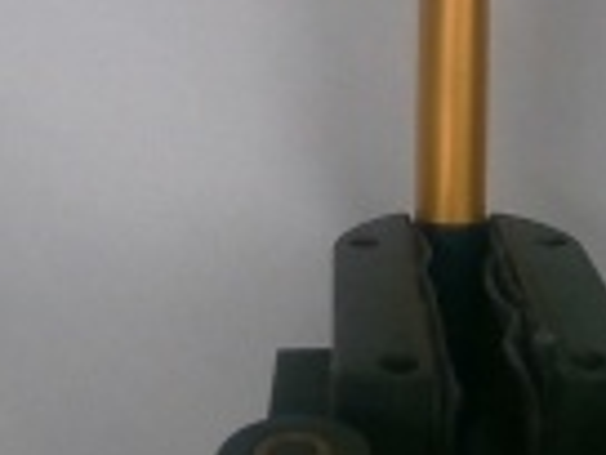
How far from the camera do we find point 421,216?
0.296 ft

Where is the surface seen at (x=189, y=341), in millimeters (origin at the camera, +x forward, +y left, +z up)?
(132, 15, -15)

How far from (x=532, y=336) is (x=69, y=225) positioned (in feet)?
0.245

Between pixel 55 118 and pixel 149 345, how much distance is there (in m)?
0.033

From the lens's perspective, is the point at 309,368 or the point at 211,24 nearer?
the point at 309,368

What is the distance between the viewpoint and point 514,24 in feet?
0.408

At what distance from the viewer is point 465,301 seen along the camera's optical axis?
0.090m

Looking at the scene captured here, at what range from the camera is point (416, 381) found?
6.9cm

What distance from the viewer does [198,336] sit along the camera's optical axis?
0.131 m

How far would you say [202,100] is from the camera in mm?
129

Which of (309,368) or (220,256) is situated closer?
(309,368)

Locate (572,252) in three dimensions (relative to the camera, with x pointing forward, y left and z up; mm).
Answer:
(88, -25, -2)

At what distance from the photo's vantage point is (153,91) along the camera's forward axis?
129 mm

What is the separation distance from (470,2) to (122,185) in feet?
0.208

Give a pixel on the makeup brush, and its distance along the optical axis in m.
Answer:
(447,51), 0.082 m

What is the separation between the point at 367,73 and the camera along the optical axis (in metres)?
0.127

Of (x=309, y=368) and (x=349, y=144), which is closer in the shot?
(x=309, y=368)
